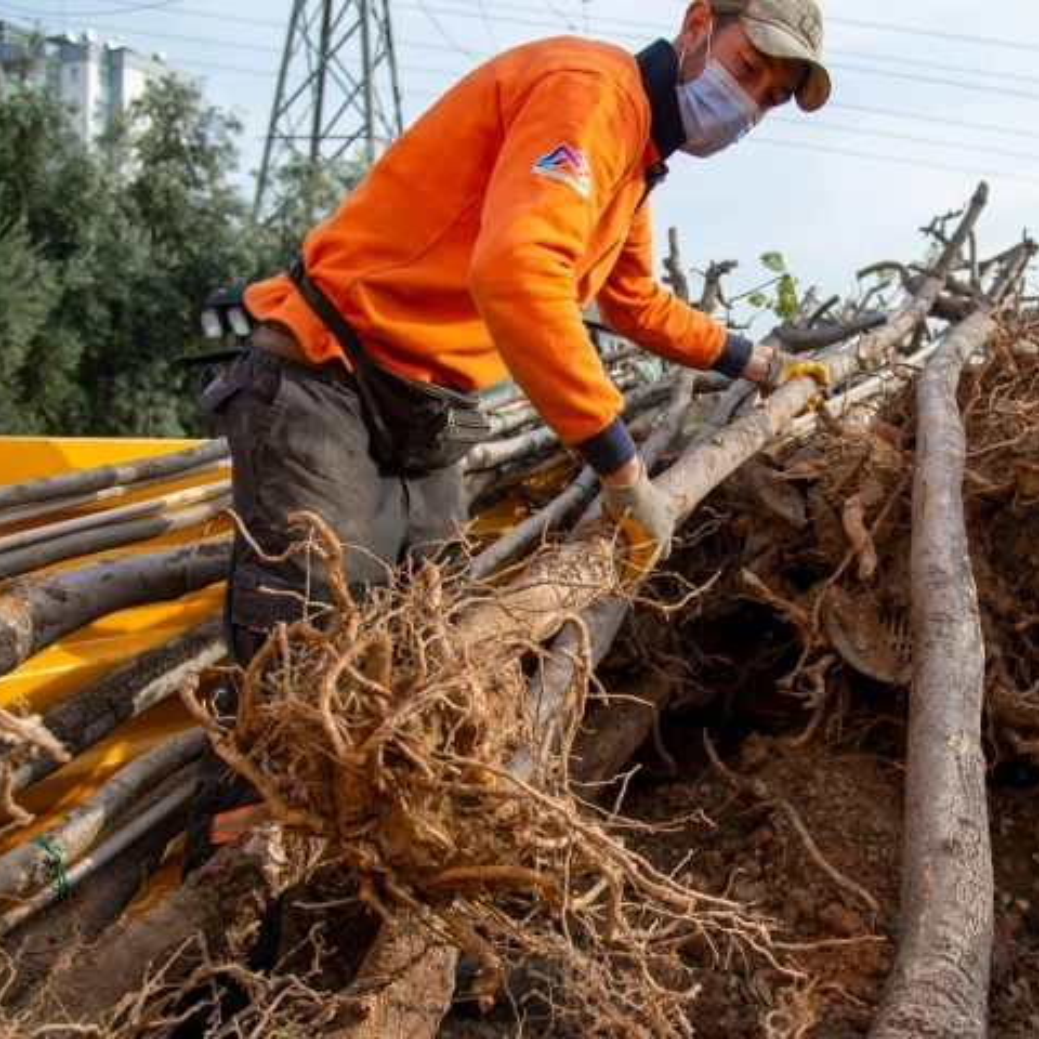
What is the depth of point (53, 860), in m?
2.125
